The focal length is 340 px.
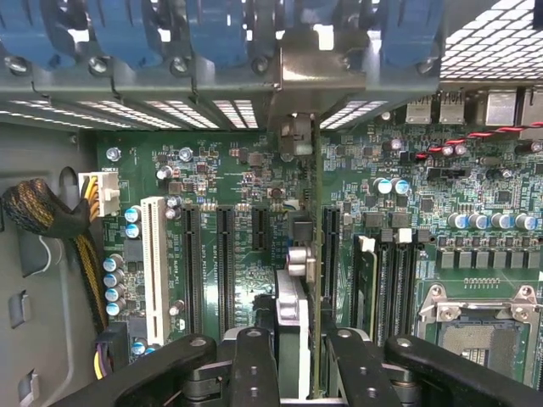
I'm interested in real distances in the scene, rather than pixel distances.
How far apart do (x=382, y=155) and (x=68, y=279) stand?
188mm

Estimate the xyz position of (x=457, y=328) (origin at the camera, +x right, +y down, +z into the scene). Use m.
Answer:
(0.116, 0.075, 0.206)

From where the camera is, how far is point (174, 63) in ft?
0.267

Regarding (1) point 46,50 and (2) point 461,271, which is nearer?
(1) point 46,50

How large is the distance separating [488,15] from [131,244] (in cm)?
19.0

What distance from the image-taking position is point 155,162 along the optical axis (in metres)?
0.194

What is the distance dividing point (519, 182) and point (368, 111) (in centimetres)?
13.8

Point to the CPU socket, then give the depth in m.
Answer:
(483, 331), 0.206 m

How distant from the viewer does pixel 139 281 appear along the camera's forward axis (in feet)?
0.666

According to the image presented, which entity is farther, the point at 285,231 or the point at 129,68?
the point at 285,231

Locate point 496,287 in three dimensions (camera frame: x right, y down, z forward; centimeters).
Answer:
(14.0, 5.0, 20.4)

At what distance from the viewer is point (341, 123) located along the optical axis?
6.06 inches

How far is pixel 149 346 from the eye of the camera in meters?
0.202

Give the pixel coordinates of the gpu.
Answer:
(314,213)

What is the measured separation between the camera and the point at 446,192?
197 millimetres

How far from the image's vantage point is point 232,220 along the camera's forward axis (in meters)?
0.195

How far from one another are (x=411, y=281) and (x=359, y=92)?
0.489ft

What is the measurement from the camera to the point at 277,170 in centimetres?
19.5
